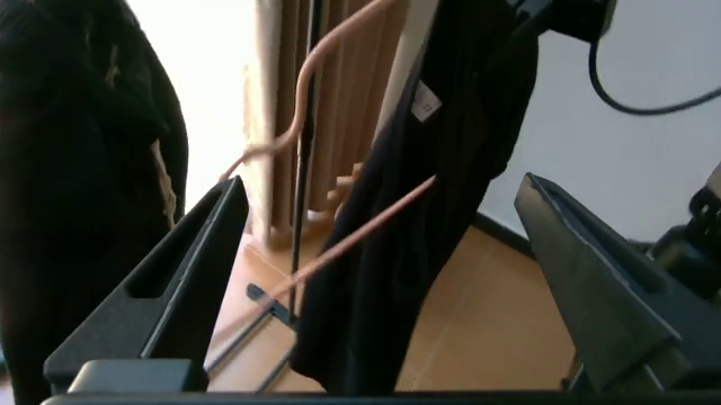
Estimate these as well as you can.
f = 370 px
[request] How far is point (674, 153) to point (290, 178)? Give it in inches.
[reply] 51.6 inches
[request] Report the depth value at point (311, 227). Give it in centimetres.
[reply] 162.7 centimetres
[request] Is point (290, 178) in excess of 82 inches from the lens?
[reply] no
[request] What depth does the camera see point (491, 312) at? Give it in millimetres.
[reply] 1447 millimetres
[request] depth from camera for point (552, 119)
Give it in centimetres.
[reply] 138.8 centimetres
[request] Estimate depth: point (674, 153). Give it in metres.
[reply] 1.217 metres
